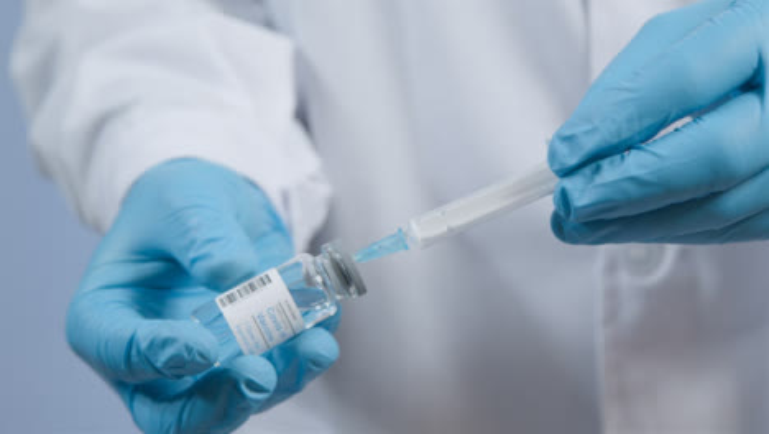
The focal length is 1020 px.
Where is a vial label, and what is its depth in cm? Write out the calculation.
Pixel: (262, 313)
Endpoints: (224, 293), (298, 332)
Span in pixels = √((298 − 224)² + (332 − 293)²) = 84 px
Real span ≈ 2.6 cm
Distance = focal length × real span / span in pixels = 1020 × 2.6 / 84 = 31.6 cm
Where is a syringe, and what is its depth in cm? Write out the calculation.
Pixel: (464, 212)
Endpoints: (355, 258), (554, 175)
Span in pixels = √((554 − 355)² + (258 − 175)²) = 216 px
Real span ≈ 7.1 cm
Distance = focal length × real span / span in pixels = 1020 × 7.1 / 216 = 33.5 cm
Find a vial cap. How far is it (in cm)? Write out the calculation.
Pixel: (345, 270)
Endpoints: (329, 244), (362, 295)
Span in pixels = √((362 − 329)² + (295 − 244)²) = 61 px
Real span ≈ 2.0 cm
Distance = focal length × real span / span in pixels = 1020 × 2.0 / 61 = 33.4 cm
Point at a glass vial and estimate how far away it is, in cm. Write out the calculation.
Pixel: (280, 301)
Endpoints: (212, 332), (355, 267)
Span in pixels = √((355 − 212)² + (332 − 267)²) = 157 px
Real span ≈ 5.0 cm
Distance = focal length × real span / span in pixels = 1020 × 5.0 / 157 = 32.5 cm
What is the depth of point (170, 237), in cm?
35.8
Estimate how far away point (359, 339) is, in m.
0.433
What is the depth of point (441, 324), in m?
0.417
